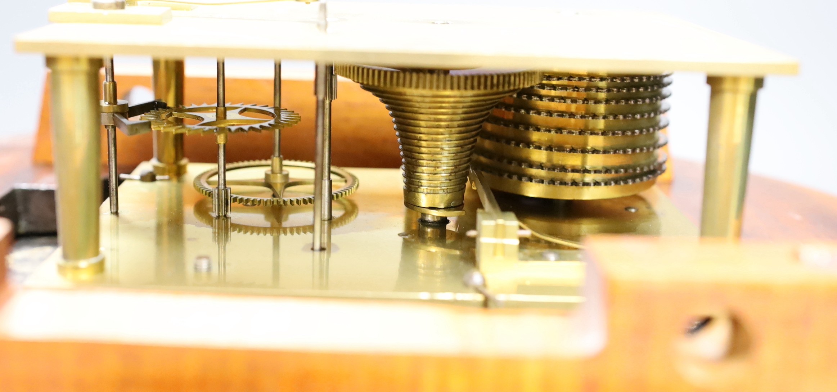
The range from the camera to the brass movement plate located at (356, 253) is 37 centimeters.
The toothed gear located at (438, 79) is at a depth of 36 centimeters.
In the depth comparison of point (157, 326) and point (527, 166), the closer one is point (157, 326).
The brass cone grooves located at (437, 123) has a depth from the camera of 38 centimeters.
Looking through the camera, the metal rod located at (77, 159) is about 33 centimeters away.
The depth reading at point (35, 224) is 49 centimeters.
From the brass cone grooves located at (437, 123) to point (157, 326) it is 11 centimeters.
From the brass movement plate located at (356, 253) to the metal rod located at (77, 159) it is 8 centimeters.
